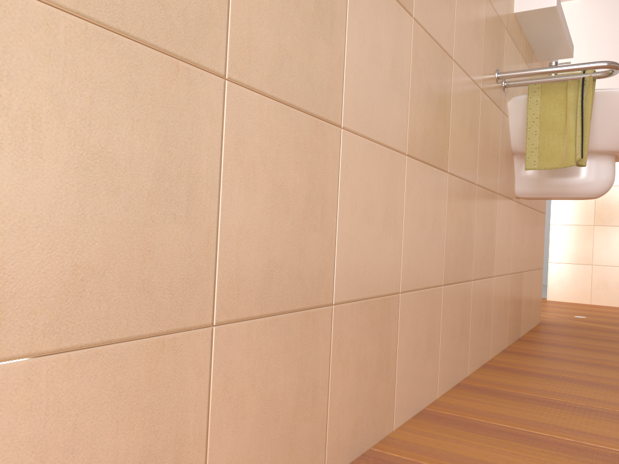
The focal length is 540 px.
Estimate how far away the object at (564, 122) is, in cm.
165.9
